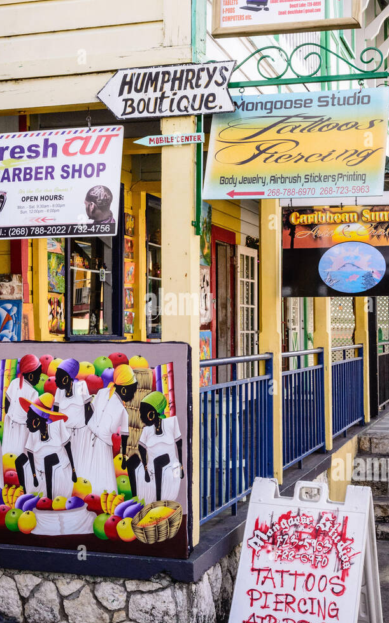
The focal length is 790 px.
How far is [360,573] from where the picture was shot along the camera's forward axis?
14.8 ft

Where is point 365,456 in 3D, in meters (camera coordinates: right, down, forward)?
(2.10, 1.78, 9.65)

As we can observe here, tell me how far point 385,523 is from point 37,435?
528 cm

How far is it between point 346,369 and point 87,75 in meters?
5.96

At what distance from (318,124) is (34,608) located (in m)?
3.29

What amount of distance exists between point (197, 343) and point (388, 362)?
385 inches

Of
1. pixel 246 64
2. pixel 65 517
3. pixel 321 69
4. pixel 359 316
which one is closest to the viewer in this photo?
pixel 65 517

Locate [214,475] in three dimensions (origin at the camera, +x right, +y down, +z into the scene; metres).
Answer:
(0.13, 1.06, 5.02)

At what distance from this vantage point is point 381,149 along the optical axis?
4589 mm

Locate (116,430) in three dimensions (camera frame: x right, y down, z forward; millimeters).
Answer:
(-446, 679, 4446)

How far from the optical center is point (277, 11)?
474 cm

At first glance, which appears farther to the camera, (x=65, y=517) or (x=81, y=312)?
(x=81, y=312)

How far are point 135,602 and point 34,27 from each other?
355 cm

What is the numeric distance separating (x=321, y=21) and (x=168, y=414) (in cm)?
243

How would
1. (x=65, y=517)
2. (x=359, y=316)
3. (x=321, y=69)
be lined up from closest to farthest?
(x=65, y=517), (x=321, y=69), (x=359, y=316)

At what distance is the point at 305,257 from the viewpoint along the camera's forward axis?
7511 mm

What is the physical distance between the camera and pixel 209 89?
15.2ft

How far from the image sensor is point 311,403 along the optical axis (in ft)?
25.4

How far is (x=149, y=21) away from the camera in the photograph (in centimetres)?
478

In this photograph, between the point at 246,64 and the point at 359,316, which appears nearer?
the point at 246,64

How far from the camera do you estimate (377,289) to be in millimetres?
7403

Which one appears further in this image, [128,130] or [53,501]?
[128,130]

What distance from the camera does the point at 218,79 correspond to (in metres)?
4.64
